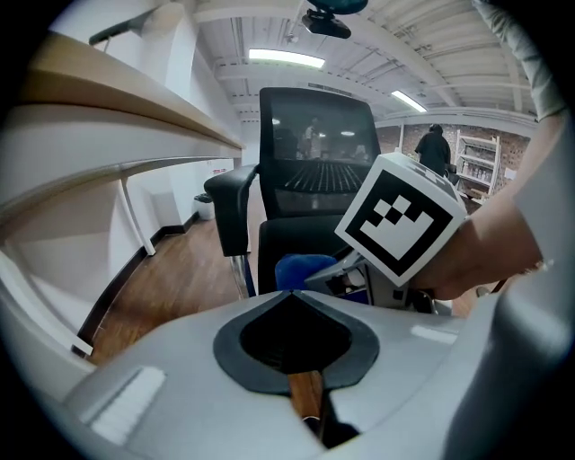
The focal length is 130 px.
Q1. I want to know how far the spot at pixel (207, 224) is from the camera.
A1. 150 cm

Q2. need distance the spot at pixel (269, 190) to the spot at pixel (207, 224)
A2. 141 cm

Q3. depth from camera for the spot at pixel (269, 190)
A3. 44 cm

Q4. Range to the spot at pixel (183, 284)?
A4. 73 cm

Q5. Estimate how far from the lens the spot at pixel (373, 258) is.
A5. 8 cm

